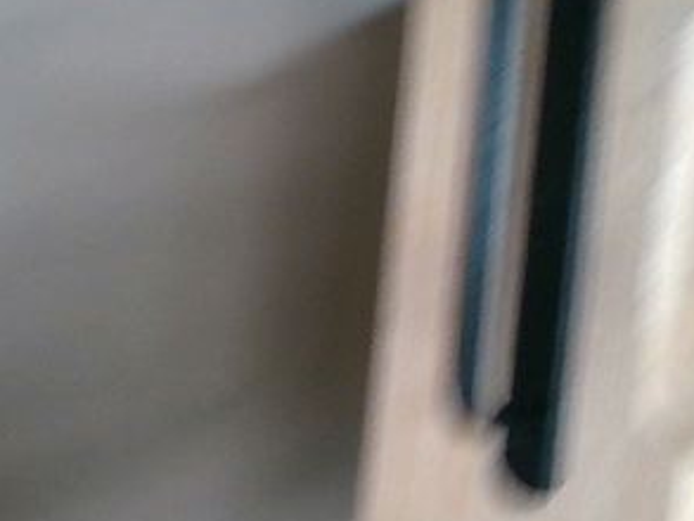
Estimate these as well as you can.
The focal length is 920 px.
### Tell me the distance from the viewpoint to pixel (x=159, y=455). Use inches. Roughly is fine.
Roughly 19 in from the viewpoint.

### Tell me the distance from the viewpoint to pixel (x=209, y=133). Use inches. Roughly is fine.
Roughly 19 in from the viewpoint.

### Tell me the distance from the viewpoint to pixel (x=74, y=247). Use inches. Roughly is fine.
Roughly 18 in from the viewpoint.

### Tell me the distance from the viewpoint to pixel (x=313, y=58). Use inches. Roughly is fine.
Roughly 21 in from the viewpoint.

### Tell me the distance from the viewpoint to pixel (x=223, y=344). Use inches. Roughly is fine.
Roughly 20 in from the viewpoint.

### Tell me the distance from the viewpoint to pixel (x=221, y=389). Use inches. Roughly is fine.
Roughly 20 in from the viewpoint.

